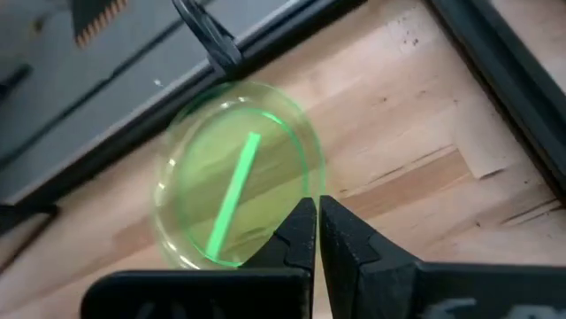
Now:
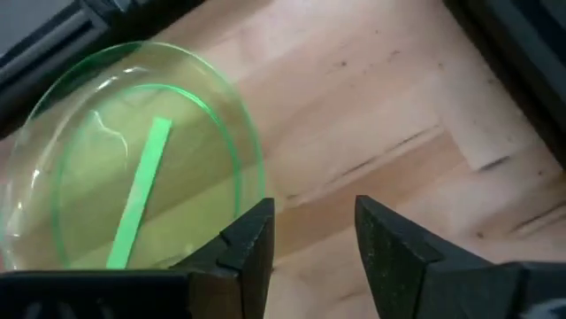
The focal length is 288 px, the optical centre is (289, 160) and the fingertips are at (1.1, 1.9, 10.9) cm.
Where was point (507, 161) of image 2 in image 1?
[501, 173]
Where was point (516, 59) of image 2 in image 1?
[507, 100]
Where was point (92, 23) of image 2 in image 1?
[214, 68]
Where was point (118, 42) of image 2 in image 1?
[229, 80]
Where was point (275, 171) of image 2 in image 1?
[332, 172]
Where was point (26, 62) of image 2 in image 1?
[173, 93]
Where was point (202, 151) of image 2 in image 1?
[281, 157]
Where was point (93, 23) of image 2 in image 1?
[214, 68]
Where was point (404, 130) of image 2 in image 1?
[426, 147]
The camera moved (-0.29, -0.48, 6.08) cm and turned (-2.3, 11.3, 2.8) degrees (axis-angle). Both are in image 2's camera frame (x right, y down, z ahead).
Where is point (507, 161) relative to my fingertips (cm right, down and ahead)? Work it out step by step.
Match in image 1: (501, 173)
Lens distortion: small
Without the rotation = (501, 173) rotated by (2.3, -11.3, -2.8) degrees = (424, 153)
Parallax in x = 424 - 507 = -83 px
Pixels from centre = 424 - 289 = 135 px
Depth = (focal length × move right - pixels from centre × move ahead) / parallax = (288 × (-0.29) - 135 × 6.08) / (-83) = (-83.52 - 820.8) / (-83) = -904.32 / (-83) = 10.9 cm
Right of the camera ≈ 8.4 cm
Down from the camera ≈ 0.1 cm
Offset = (right, down, depth) - fingertips = (8.4, 0.1, 10.9) - (1.1, 1.9, 10.9) = (7.3, -1.8, 0.0) cm
Between the fingers? no
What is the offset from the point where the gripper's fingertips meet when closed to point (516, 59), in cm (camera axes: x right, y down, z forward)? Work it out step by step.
Match in image 1: (507, 100)
Lens distortion: small
Without the rotation = (507, 100) rotated by (2.3, -11.3, -2.8) degrees = (427, 87)
Parallax in x = 427 - 516 = -89 px
Pixels from centre = 427 - 289 = 138 px
Depth = (focal length × move right - pixels from centre × move ahead) / parallax = (288 × (-0.29) - 138 × 6.08) / (-89) = (-83.52 - 839.04) / (-89) = -922.56 / (-89) = 10.4 cm
Right of the camera = (x - centre x) × depth / focal length = (516 - 289) × 10.4 / 288 = 8.2 cm
Down from the camera = (y - centre y) × depth / focal length = (59 - 160) × 10.4 / 288 = -3.6 cm
Offset = (right, down, depth) - fingertips = (8.2, -3.6, 10.4) - (1.1, 1.9, 10.9) = (7.1, -5.5, -0.5) cm
Between the fingers? no
